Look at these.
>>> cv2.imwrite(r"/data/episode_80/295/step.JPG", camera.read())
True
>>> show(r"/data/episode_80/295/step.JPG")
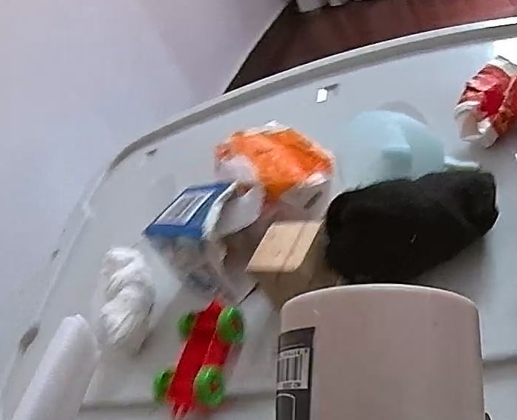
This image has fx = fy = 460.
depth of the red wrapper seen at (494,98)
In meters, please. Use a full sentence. The distance between the lens and the red wrapper seen at (494,98) is 0.293 metres.
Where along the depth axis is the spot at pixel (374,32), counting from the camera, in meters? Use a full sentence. The spot at pixel (374,32) is at a depth of 1.578 metres.
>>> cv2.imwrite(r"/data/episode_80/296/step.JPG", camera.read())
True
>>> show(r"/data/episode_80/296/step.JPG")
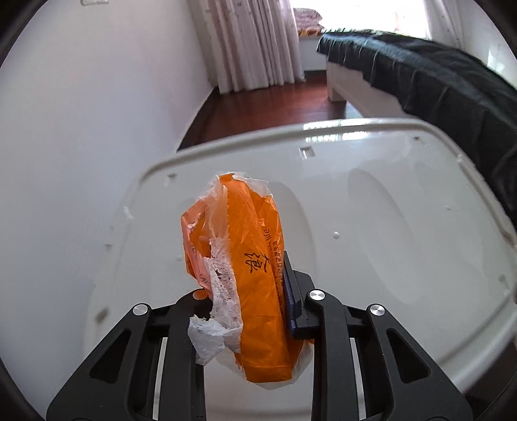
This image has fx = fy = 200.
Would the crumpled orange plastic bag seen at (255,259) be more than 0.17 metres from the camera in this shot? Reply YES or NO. NO
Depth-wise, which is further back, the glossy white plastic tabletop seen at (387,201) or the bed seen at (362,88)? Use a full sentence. Between the bed seen at (362,88) and the glossy white plastic tabletop seen at (387,201), the one that lies farther from the camera is the bed.
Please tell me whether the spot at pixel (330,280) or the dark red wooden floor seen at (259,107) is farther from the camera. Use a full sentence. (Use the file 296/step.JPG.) Comparing how far the spot at pixel (330,280) and the dark red wooden floor seen at (259,107) are from the camera, the farther is the dark red wooden floor seen at (259,107).
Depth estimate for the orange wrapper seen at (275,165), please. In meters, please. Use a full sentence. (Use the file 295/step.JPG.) Seen from the camera, the orange wrapper seen at (275,165) lies at a depth of 0.319 metres.
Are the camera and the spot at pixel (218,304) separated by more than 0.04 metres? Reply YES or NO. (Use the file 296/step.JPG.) YES
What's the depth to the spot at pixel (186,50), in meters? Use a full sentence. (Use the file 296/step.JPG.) The distance from the camera to the spot at pixel (186,50) is 1.022 metres.
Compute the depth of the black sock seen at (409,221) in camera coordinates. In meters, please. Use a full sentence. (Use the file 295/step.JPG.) The estimated depth of the black sock seen at (409,221) from the camera is 0.208 metres.
